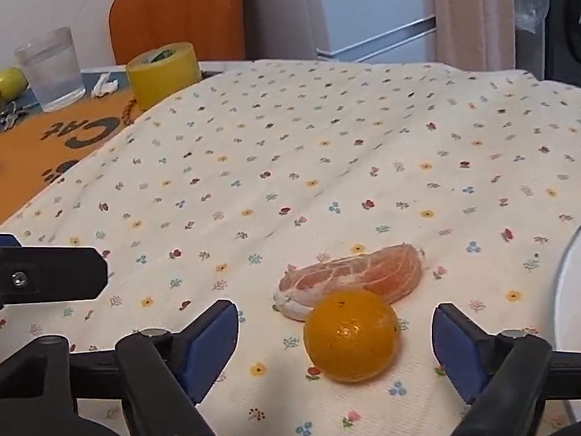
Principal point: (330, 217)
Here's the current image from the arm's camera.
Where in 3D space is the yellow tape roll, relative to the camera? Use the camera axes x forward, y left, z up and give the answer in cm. (46.3, 17.5, 12.8)
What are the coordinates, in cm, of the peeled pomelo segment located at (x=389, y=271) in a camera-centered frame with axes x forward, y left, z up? (21.7, -2.5, -3.4)
